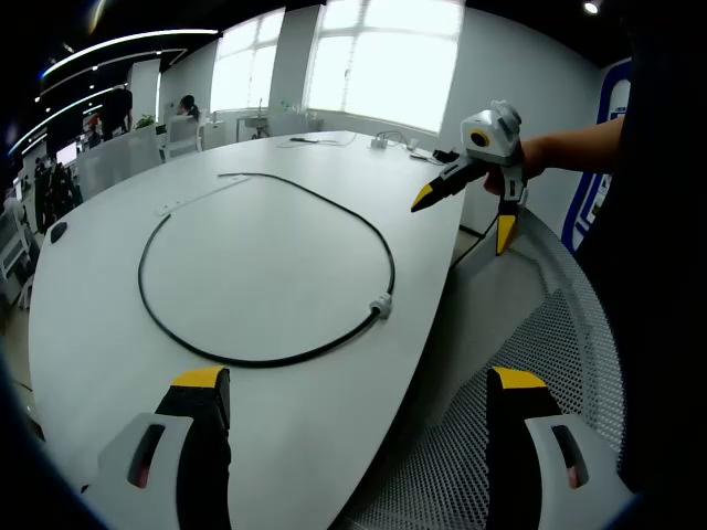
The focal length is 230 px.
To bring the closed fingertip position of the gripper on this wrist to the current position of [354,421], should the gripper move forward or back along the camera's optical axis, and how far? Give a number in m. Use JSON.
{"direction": "forward", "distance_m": 0.064}

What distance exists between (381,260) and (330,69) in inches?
118.16

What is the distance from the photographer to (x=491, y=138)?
0.225 metres

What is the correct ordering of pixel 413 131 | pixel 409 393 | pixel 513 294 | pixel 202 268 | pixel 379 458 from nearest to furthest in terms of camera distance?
1. pixel 379 458
2. pixel 409 393
3. pixel 513 294
4. pixel 202 268
5. pixel 413 131

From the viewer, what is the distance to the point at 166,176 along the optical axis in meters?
0.588

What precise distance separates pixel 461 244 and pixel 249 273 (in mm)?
2186

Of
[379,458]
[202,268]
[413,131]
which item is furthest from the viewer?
[413,131]

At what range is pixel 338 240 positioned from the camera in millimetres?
407

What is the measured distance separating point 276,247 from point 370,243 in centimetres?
16.2

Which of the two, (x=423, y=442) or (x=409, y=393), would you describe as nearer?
(x=423, y=442)

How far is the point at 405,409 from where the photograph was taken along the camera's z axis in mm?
206

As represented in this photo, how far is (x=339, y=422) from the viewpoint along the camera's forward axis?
0.580ft

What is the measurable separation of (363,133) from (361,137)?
2.815 ft

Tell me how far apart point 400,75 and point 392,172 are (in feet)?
6.388

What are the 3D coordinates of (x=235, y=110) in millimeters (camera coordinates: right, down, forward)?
(-2063, -2673, 2917)

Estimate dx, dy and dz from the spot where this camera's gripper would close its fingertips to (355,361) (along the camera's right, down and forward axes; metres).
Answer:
(-0.006, 0.039, 0.115)

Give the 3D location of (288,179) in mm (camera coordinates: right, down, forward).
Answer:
(-197, -256, 621)

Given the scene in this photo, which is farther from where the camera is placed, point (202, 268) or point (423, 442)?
point (202, 268)

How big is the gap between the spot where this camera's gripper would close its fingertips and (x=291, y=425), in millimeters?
112

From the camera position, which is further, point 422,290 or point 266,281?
point 422,290

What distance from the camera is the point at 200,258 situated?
0.308 m

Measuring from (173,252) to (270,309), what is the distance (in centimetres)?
22.2

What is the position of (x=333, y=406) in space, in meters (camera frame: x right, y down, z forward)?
(-0.022, 0.128, 0.188)

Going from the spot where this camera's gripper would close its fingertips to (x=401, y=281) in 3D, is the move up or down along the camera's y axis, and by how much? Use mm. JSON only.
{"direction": "up", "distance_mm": 39}

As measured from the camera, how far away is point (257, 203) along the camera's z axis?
47.7 cm

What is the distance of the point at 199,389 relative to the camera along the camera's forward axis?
0.066 metres

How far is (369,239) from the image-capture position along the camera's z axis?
426mm
